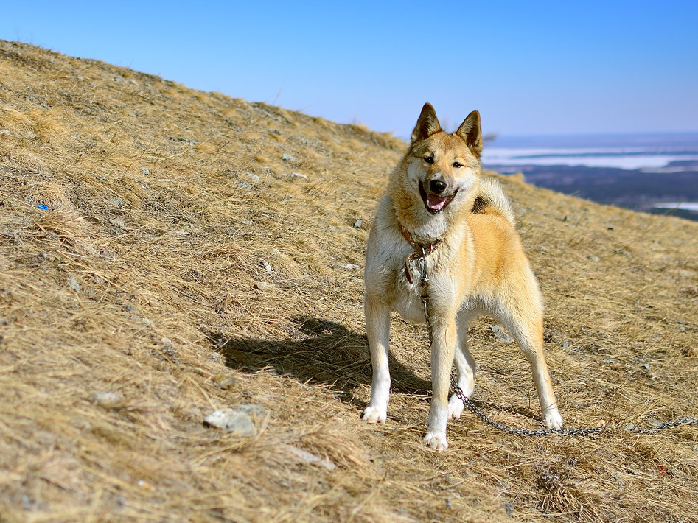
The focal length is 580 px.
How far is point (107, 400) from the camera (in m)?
2.891
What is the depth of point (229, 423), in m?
3.086
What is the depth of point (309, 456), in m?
3.066
